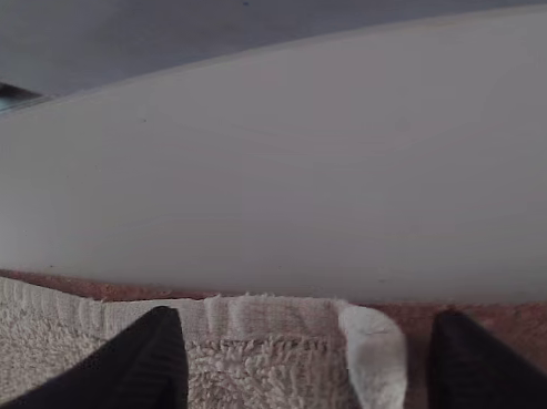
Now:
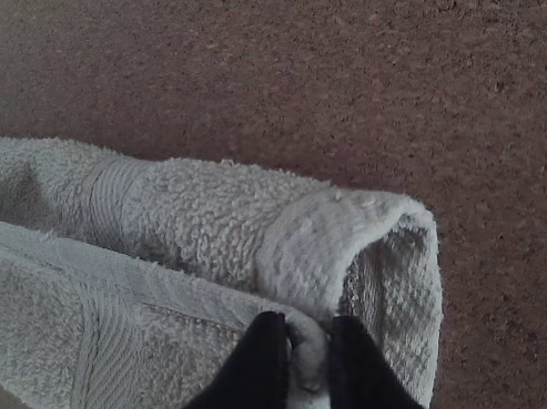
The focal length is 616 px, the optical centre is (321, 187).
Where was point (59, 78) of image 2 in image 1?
out of view
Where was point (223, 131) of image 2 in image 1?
out of view
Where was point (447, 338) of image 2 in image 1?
out of view
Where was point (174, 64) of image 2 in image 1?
out of view
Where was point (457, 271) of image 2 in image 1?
out of view
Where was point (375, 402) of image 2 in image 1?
on the gripper
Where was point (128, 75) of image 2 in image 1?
out of view
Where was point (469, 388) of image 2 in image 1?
out of view
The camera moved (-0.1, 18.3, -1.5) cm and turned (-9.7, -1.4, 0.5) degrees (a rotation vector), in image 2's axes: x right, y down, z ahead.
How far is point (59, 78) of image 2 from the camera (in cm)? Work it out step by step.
Match in image 1: out of view, so can't triangulate
Depth by eye ~ 19.7 cm
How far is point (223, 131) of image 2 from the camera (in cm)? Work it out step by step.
Match in image 1: out of view, so can't triangulate
Depth by eye ~ 16.0 cm
